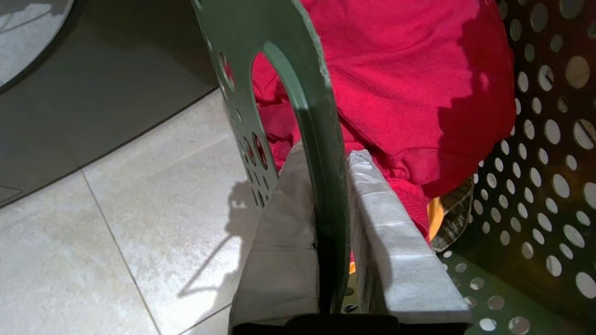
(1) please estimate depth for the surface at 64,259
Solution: About 64.2 cm from the camera.
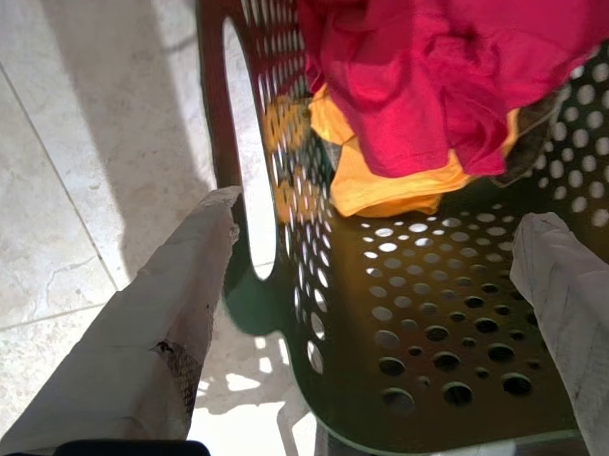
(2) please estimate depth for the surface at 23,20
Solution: About 48.3 cm from the camera.
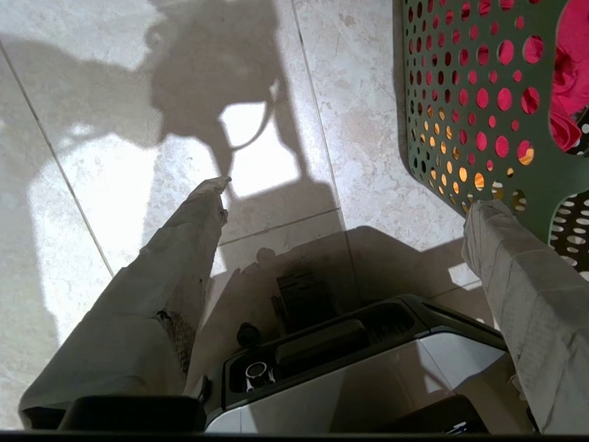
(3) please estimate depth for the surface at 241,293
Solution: About 63.0 cm from the camera.
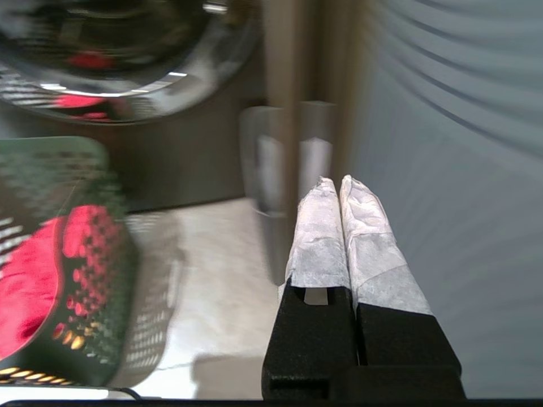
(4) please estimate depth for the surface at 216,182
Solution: About 89.3 cm from the camera.
